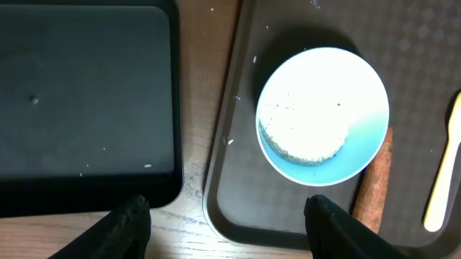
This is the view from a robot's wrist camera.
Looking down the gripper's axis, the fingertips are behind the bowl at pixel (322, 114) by 0.184 metres.
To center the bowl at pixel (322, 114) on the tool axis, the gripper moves 0.096 metres right and 0.060 metres down.
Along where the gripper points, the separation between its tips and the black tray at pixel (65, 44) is 0.187 metres.
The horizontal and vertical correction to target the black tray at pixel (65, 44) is 0.144 metres left and 0.009 metres up.
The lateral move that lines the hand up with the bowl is 0.096 metres right.
